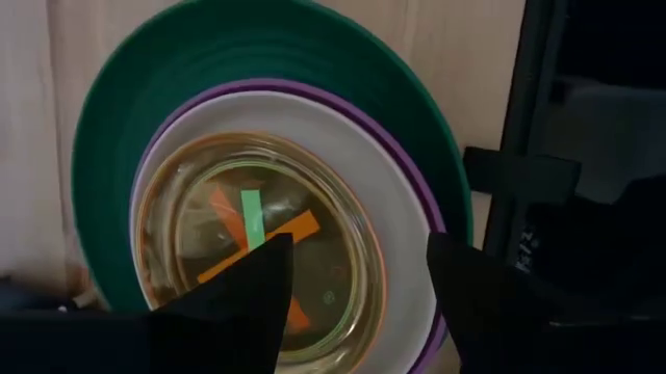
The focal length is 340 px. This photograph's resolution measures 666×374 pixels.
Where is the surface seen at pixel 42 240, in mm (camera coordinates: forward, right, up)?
(302, -266, -45)

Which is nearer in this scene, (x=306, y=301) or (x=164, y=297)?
(x=306, y=301)

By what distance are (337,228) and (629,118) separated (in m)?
0.18

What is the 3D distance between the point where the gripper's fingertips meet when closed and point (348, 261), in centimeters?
7.4

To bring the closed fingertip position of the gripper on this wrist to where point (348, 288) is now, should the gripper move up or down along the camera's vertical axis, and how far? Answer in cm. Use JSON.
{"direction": "down", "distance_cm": 3.4}

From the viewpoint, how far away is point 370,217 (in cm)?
17.1

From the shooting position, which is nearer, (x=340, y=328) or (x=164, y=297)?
(x=340, y=328)

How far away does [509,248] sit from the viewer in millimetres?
215

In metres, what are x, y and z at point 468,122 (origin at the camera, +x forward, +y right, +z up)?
(0.210, 0.083, 0.043)

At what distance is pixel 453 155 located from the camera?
6.60 inches

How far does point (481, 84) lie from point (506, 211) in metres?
0.08

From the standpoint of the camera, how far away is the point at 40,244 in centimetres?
30.4

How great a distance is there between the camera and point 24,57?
0.27 meters

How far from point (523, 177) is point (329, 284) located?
0.438ft

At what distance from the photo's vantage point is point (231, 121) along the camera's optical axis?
18.5 cm

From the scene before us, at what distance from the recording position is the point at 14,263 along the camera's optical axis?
31.4 centimetres

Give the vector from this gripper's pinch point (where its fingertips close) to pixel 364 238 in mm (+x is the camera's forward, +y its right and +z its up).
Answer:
(65, 5, -6)

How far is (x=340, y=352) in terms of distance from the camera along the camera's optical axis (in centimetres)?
19.0

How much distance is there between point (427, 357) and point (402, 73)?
0.486ft

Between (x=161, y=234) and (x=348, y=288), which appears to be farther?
(x=161, y=234)

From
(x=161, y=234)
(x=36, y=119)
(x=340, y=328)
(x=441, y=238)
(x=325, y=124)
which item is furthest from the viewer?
(x=36, y=119)

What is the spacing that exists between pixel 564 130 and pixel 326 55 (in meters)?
0.15

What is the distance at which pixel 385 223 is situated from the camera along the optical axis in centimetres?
16.8

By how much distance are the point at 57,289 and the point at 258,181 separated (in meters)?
0.26

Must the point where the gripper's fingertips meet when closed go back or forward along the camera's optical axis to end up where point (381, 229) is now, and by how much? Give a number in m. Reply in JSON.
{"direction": "forward", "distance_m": 0.060}

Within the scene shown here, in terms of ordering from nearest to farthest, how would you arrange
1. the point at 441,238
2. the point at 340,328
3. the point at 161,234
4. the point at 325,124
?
the point at 441,238
the point at 325,124
the point at 340,328
the point at 161,234

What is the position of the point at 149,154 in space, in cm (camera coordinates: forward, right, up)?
(20.4, -11.3, 2.2)
